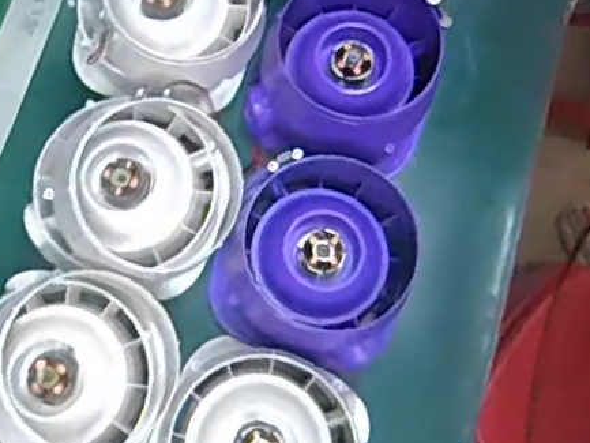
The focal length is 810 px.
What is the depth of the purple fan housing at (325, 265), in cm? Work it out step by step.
Endpoints: (355, 160), (290, 354)
Actual span ≈ 14.5 cm
Span in pixels = sqrt((355 - 290)^2 + (354 - 160)^2) = 205 px
Depth = focal length * actual span / span in pixels = 810 * 14.5 / 205 = 57.3 cm
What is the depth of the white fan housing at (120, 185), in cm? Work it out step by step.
Endpoints: (26, 206), (241, 205)
Actual span ≈ 15.3 cm
Span in pixels = sqrt((241 - 26)^2 + (206 - 205)^2) = 215 px
Depth = focal length * actual span / span in pixels = 810 * 15.3 / 215 = 57.6 cm
